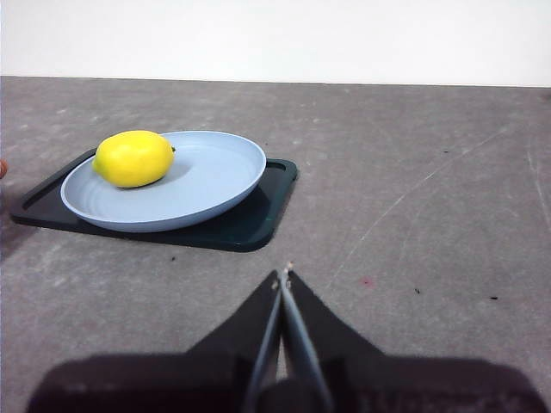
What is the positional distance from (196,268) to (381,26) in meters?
0.569

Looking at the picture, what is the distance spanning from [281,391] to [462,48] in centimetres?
73.0

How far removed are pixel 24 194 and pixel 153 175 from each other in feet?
0.503

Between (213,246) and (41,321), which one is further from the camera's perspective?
(213,246)

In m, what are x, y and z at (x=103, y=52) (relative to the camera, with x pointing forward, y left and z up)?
(0.797, 0.365, 0.312)

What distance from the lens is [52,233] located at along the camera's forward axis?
363 millimetres

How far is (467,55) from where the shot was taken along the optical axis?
679mm

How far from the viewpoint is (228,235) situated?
0.342 metres

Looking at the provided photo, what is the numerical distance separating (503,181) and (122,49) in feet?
2.391

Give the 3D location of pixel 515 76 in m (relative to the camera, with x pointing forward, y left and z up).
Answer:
(0.681, -0.407, 0.226)

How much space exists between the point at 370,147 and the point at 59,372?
0.476m

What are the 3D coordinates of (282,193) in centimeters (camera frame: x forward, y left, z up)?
(39.8, 0.0, 1.3)

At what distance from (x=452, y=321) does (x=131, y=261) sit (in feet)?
0.826

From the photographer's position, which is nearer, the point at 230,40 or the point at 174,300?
the point at 174,300

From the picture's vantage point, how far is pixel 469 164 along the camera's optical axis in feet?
1.475

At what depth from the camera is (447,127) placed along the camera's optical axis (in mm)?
543

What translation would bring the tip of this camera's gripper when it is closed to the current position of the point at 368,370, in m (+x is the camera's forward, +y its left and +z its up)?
(-0.068, -0.011, 0.006)

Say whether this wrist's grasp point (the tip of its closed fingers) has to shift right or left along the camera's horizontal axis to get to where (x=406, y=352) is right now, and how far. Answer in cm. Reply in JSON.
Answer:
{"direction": "right", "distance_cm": 7.7}

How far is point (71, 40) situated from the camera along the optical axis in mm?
795

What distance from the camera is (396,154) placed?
0.478m

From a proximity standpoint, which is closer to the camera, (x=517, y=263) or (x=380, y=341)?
(x=380, y=341)

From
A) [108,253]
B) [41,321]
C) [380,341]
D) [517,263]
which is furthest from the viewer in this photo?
[108,253]

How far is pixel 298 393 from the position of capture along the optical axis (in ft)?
0.305

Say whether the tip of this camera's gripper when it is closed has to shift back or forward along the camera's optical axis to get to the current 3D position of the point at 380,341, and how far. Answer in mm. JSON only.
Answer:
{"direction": "forward", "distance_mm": 130}

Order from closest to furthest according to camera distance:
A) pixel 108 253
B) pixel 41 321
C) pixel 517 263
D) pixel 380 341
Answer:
pixel 380 341 → pixel 41 321 → pixel 517 263 → pixel 108 253

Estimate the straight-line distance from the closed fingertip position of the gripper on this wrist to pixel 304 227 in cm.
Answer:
23.7

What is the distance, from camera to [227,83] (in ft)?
2.489
